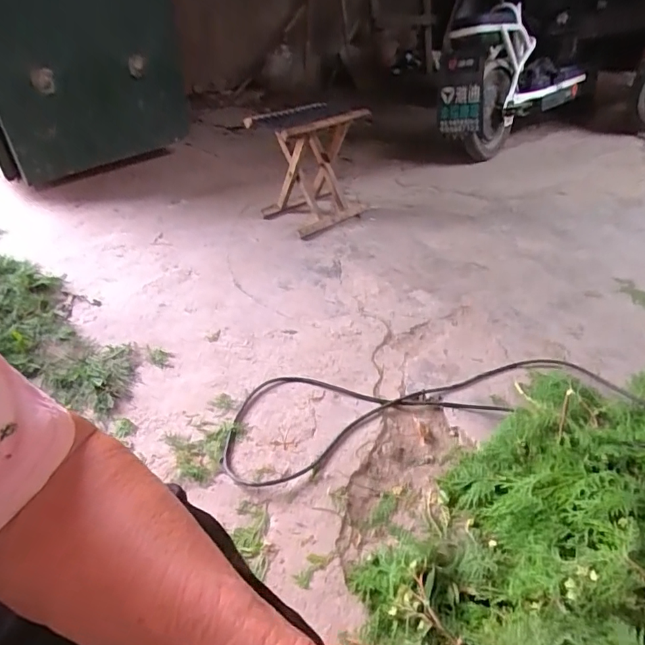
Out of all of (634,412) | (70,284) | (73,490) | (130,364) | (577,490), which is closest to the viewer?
(73,490)

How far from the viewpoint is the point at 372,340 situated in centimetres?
111.8

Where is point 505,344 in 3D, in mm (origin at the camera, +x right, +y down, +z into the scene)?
(437, 52, 1108)

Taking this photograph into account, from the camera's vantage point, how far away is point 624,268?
1436 mm

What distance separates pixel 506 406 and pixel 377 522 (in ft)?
1.204

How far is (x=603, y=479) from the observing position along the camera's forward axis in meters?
0.665

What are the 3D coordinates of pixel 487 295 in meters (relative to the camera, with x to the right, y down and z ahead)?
(0.429, -0.070, 1.209)

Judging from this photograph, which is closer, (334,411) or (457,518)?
(457,518)

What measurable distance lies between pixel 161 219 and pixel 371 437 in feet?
3.797

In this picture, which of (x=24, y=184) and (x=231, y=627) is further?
(x=24, y=184)

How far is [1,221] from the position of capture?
1542 mm

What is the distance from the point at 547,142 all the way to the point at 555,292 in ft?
3.989

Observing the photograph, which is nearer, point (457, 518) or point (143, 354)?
point (457, 518)

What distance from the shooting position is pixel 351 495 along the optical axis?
808 mm

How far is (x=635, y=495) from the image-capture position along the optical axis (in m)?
0.631

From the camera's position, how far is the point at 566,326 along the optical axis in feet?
3.706

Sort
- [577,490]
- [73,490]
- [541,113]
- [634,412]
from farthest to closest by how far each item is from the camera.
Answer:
1. [541,113]
2. [634,412]
3. [577,490]
4. [73,490]

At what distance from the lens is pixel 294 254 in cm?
150.1

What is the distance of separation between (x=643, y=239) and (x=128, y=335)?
5.196ft

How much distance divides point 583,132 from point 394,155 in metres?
1.003

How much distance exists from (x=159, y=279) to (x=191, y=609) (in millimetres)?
1172

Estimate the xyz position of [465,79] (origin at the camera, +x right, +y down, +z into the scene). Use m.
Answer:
(0.598, -1.016, 1.940)

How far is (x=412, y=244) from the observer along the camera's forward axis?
1.445 metres
